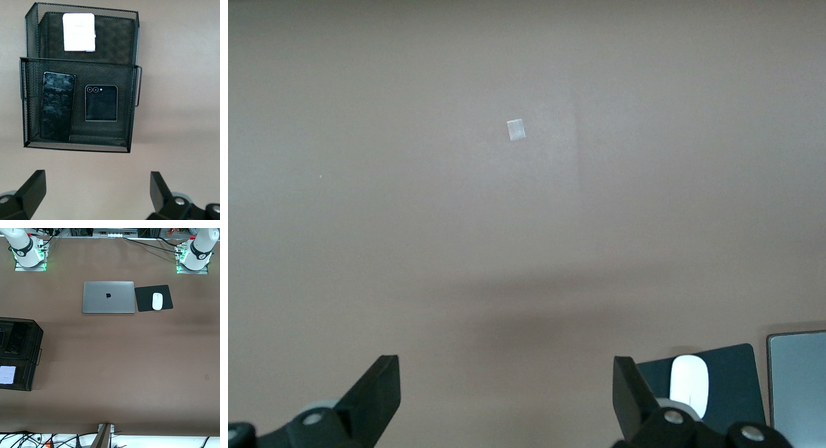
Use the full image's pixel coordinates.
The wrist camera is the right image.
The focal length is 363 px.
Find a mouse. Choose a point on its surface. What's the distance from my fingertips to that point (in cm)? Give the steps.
Where the fingertips would meet: at (506, 365), depth ≈ 16.4 cm
Mouse: at (687, 379), depth ≈ 56.9 cm
Forward = object depth - fingertip depth = 56.9 - 16.4 = 40.5 cm
Right of the fingertips ≈ 25.9 cm
Down from the fingertips ≈ 17.7 cm
Straight-line distance = √(forward² + right² + down²) = √(40.5² + 25.9² + 17.7²) = 51.2 cm
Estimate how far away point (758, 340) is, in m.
0.57
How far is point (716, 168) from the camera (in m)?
0.55
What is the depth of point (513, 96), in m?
0.55
